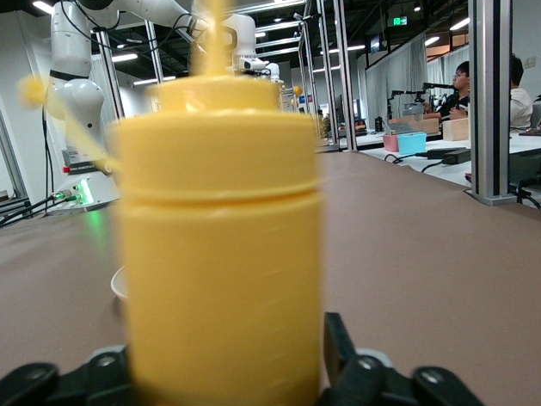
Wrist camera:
> Which is further into the scene, the yellow bottle near (219, 245) or the surface at (58, 14)?
The surface at (58, 14)
> Which is further into the scene, the surface at (39, 245) or the surface at (267, 367)?
The surface at (39, 245)
> Which is further into the scene, the surface at (95, 292) or the surface at (241, 234)?
The surface at (95, 292)
